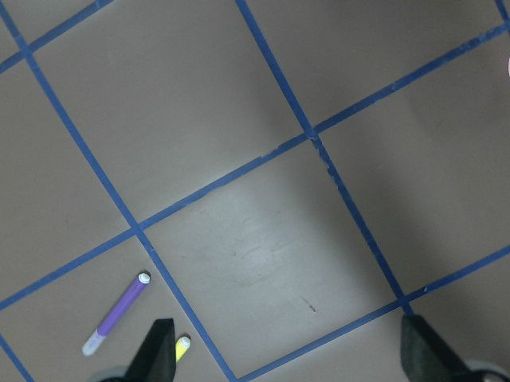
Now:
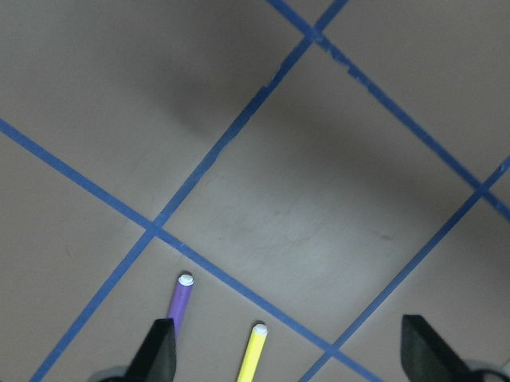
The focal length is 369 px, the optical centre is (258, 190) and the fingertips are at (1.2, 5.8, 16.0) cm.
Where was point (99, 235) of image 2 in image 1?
[95, 217]
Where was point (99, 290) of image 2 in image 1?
[76, 259]
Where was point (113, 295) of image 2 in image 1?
[85, 267]
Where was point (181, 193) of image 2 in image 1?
[167, 211]
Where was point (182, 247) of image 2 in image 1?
[151, 251]
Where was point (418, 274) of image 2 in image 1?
[329, 349]
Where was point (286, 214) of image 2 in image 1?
[240, 258]
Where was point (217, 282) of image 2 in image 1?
[167, 289]
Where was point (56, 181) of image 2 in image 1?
[82, 166]
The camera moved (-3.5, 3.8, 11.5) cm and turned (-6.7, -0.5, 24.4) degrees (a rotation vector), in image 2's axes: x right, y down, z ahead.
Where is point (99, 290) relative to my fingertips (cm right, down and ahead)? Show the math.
In image 1: (76, 259)
Lens distortion: too large to triangulate
Depth by eye ≈ 34.4 cm
Right of the camera = (x - centre x) × depth / focal length = (99 - 258) × 34.4 / 369 = -14.8 cm
Down from the camera = (y - centre y) × depth / focal length = (290 - 190) × 34.4 / 369 = 9.3 cm
From the fingertips = (right, down, depth) - fingertips = (-14.8, 9.3, 34.4) - (1.2, 5.8, 16.0) = (-16.0, 3.5, 18.4) cm
If I closed now, would that point be between the fingertips? no
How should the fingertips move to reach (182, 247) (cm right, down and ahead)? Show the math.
In image 1: (151, 251)
Lens distortion: small
With the camera's turn undone = (151, 251) rotated by (6.7, 0.5, -24.4) degrees = (181, 246)
Parallax in x = 181 - 182 = -1 px, too small to triangulate
Depth by eye ≈ 34.1 cm
Right of the camera = (x - centre x) × depth / focal length = (182 - 258) × 34.1 / 369 = -7.0 cm
Down from the camera = (y - centre y) × depth / focal length = (247 - 190) × 34.1 / 369 = 5.3 cm
From the fingertips = (right, down, depth) - fingertips = (-7.0, 5.3, 34.1) - (1.2, 5.8, 16.0) = (-8.2, -0.5, 18.1) cm
If I closed now, would that point be between the fingertips? no
